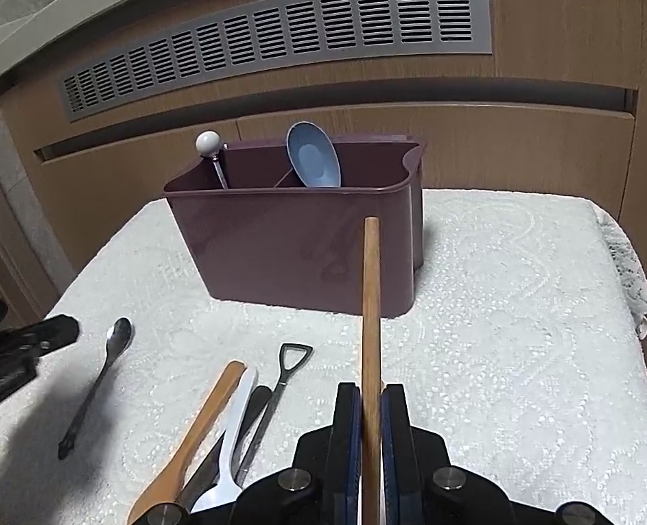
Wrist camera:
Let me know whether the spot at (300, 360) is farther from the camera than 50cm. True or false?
False.
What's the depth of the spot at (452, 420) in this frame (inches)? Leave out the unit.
8.8
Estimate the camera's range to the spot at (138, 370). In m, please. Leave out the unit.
0.305
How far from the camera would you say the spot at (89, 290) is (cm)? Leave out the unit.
41.3
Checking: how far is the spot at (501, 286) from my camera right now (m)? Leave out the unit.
0.304
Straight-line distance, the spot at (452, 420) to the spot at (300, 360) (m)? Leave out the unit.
0.111
